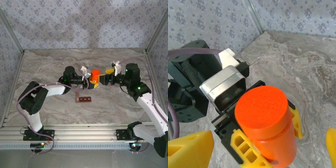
sideways offset of the cap near 261,106 from fingertips: 0.3 inches left
lens-to-cap near 261,106 distance: 4.7 inches
